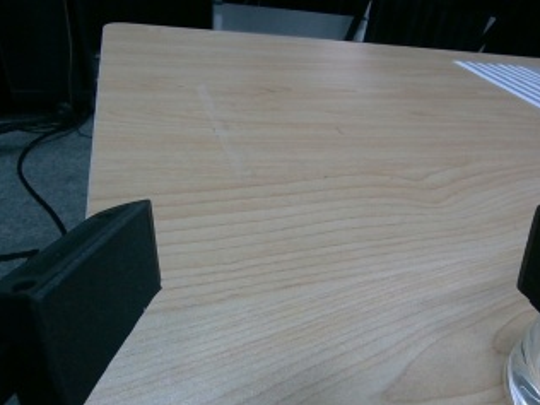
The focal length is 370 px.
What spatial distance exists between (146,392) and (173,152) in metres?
0.153

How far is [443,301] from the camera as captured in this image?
165 mm

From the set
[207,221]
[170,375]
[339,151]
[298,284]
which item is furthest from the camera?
[339,151]

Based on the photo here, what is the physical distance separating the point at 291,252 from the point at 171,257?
5.6 cm

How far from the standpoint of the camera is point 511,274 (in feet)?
0.602

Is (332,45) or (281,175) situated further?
(332,45)

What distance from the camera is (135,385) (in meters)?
0.127

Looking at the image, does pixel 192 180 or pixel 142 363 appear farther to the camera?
pixel 192 180

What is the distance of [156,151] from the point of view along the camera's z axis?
24.3 centimetres

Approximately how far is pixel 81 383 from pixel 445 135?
325 mm

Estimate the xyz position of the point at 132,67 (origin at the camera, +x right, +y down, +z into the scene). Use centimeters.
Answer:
(-12.5, -12.4, 35.2)

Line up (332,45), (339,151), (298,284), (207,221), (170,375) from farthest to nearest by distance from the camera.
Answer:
(332,45), (339,151), (207,221), (298,284), (170,375)

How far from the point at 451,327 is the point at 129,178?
0.602ft

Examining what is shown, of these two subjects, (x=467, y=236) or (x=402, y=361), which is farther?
(x=467, y=236)

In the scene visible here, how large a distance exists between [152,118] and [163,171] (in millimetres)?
70

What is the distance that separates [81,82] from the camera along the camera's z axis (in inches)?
55.27

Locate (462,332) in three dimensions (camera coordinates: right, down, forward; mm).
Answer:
(83, 56, 153)

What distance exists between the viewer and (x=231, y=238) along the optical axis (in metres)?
0.187

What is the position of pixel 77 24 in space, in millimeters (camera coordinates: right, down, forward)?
(-636, -592, 1293)

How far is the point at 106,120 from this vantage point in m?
0.268

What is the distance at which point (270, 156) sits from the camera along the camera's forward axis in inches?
9.97

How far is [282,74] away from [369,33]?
116.4cm

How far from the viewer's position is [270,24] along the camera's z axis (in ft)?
4.763
